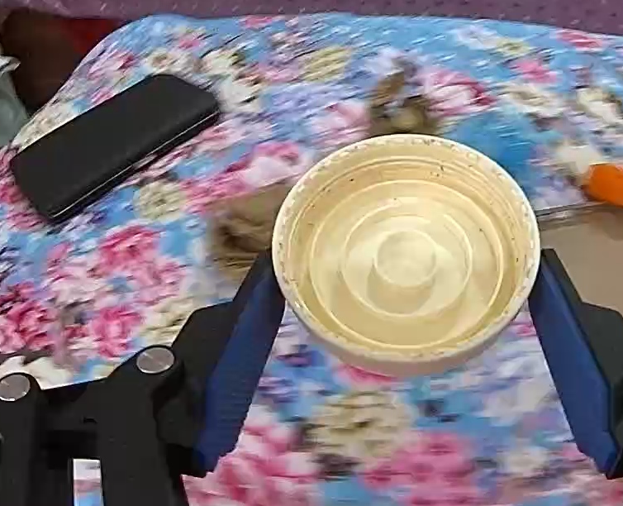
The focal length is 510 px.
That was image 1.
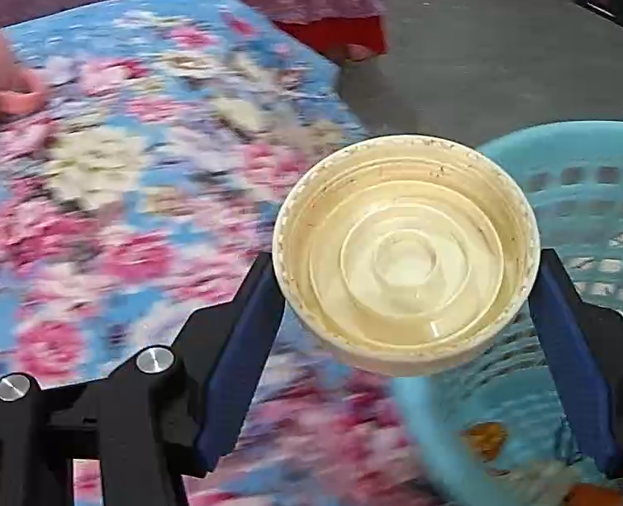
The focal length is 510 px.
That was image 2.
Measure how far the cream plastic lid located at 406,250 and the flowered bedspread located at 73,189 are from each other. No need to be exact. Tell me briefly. About 0.20 meters.
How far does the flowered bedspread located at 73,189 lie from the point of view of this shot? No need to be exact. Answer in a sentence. It's roughly 0.25 meters from the lens.
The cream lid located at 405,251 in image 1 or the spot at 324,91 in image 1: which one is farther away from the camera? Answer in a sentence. I think the spot at 324,91 in image 1.
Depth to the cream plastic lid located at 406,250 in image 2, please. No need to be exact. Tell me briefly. Roughly 0.12 meters from the viewpoint.
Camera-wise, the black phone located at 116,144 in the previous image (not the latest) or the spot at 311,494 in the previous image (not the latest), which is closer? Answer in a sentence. That would be the spot at 311,494 in the previous image (not the latest).
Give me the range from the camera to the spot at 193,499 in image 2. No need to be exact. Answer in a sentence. The spot at 193,499 in image 2 sits about 0.15 meters away.
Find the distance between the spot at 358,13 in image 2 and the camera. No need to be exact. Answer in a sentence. That's 0.99 meters.
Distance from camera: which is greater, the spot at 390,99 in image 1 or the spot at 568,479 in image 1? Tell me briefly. the spot at 390,99 in image 1
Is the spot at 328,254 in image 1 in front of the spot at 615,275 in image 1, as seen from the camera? yes
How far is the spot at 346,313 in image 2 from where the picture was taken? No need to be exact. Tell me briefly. Estimated at 0.11 meters.
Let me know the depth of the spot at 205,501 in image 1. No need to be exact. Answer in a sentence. It's about 0.17 meters away.
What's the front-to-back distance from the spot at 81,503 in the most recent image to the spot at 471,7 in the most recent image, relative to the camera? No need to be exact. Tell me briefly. Roughly 1.46 meters farther from the camera.
